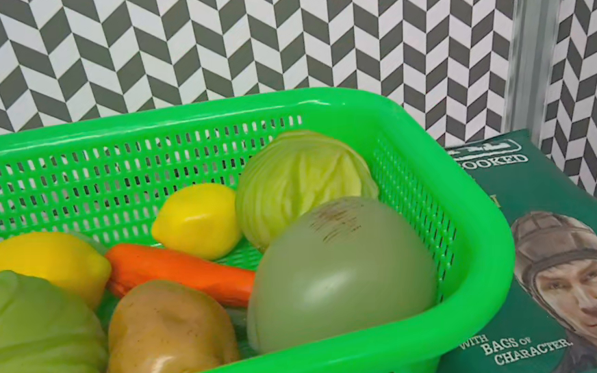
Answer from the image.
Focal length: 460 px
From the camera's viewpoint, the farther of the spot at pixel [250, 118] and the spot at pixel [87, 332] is the spot at pixel [250, 118].
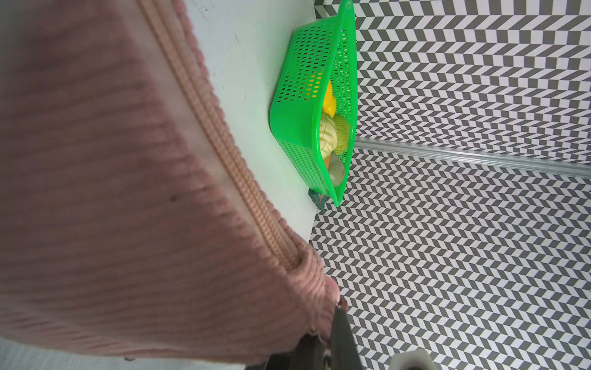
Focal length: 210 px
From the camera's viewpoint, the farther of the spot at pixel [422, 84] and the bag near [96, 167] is the spot at pixel [422, 84].
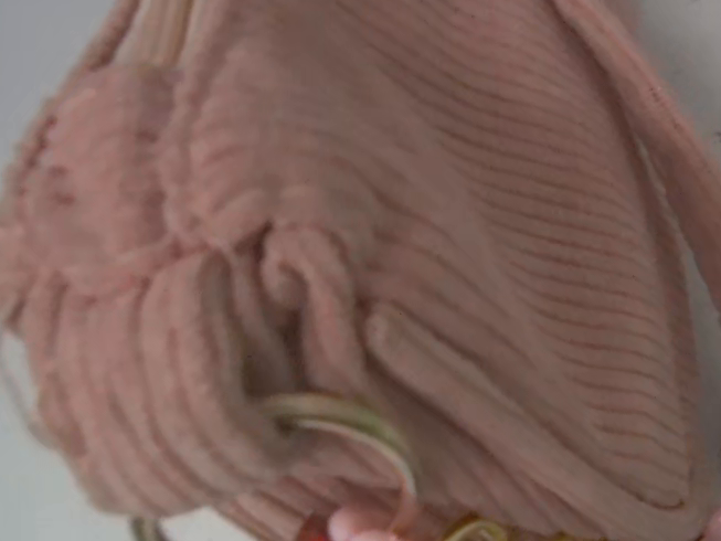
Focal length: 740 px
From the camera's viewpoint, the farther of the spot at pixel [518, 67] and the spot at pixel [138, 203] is the spot at pixel [518, 67].
